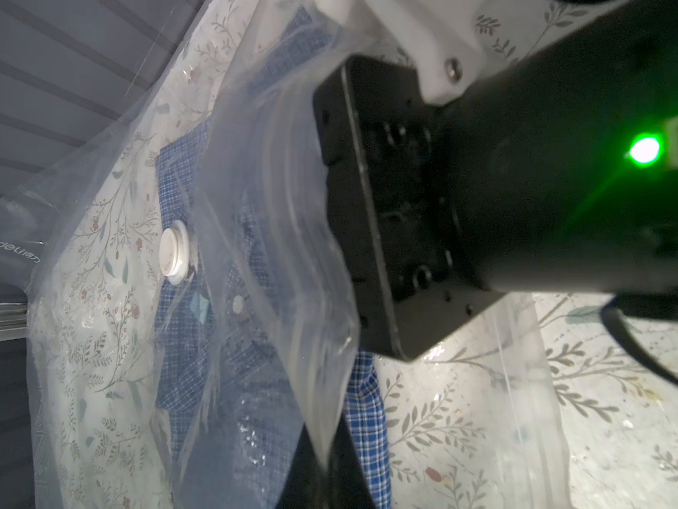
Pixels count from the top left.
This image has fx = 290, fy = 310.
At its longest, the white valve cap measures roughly five centimetres.
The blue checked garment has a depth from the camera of twenty-eight centimetres.
